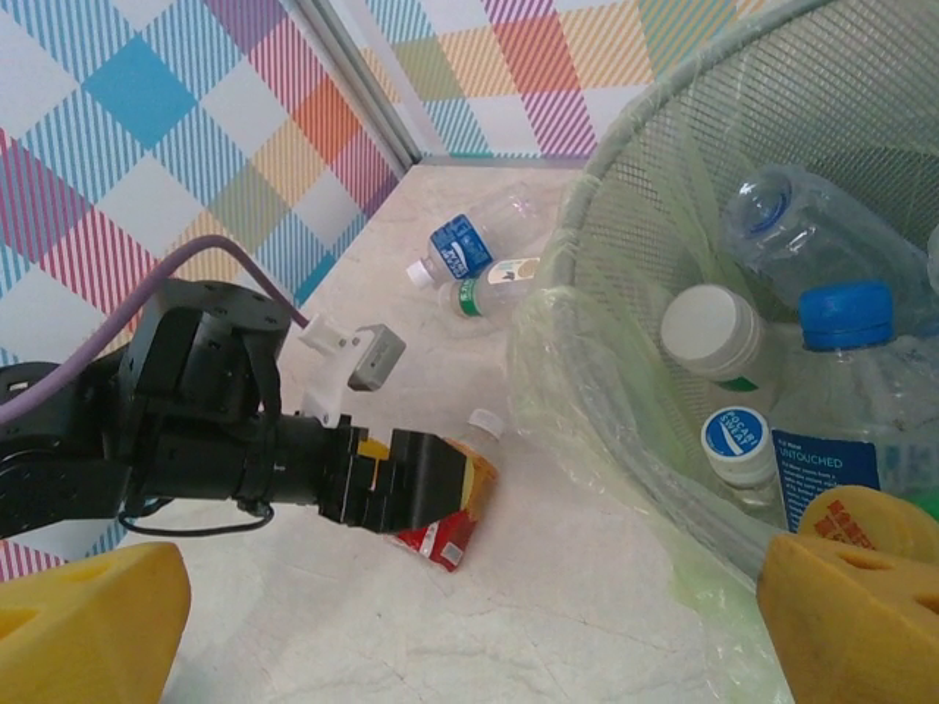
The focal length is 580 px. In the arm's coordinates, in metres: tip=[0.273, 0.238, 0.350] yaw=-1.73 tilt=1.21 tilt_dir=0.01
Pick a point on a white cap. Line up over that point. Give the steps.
White cap: pixel (735, 433)
Going straight down, the gripper lands: below the image
Error right in the image ≈ 0.057 m
Error up in the image ≈ 0.110 m
Image right, in the arm's axes = (cos(yaw), sin(yaw)) = (cos(-1.73), sin(-1.73)) = (-0.159, -0.987)
Image up, in the arm's axes = (-sin(yaw), cos(yaw)) = (0.987, -0.159)
Move = error right × image right + error up × image up = 0.057 × (-0.159, -0.987) + 0.110 × (0.987, -0.159) = (0.100, -0.074) m
Target = tip + move = (0.273, 0.238) + (0.100, -0.074) = (0.373, 0.164) m
Length of the move = √(0.100² + (-0.074)²) = 0.124 m
Already lined up (within 0.02 m)? 0.124 ≥ 0.02, so no
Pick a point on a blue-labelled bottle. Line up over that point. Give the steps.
Blue-labelled bottle: pixel (856, 414)
Going straight down, the gripper lands: below the image
Error right in the image ≈ 0.099 m
Error up in the image ≈ 0.095 m
Image right, in the arm's axes = (cos(yaw), sin(yaw)) = (cos(-1.73), sin(-1.73)) = (-0.159, -0.987)
Image up, in the arm's axes = (-sin(yaw), cos(yaw)) = (0.987, -0.159)
Move = error right × image right + error up × image up = 0.099 × (-0.159, -0.987) + 0.095 × (0.987, -0.159) = (0.078, -0.113) m
Target = tip + move = (0.273, 0.238) + (0.078, -0.113) = (0.351, 0.125) m
Length of the move = √(0.078² + (-0.113)²) = 0.137 m
Already lined up (within 0.02 m)? 0.137 ≥ 0.02, so no
